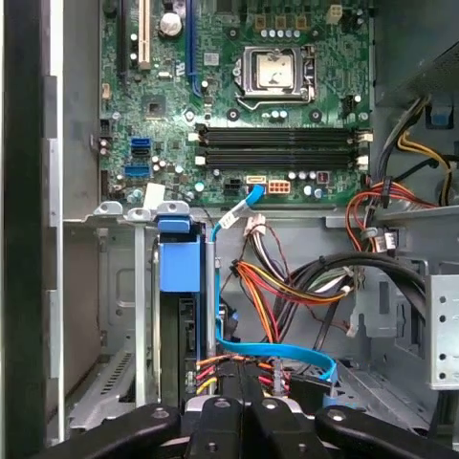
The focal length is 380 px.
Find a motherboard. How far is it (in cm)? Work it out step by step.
Position in the image: (229, 96)
Endpoints: (100, 103), (369, 103)
Size in the image = 369 - 100 = 269 px
Physical size: about 24.9 cm
Depth = focal length * physical size / size in the image = 380 * 24.9 / 269 = 35.2 cm
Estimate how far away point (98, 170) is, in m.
0.346
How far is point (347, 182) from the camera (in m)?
0.349
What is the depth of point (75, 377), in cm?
26.5
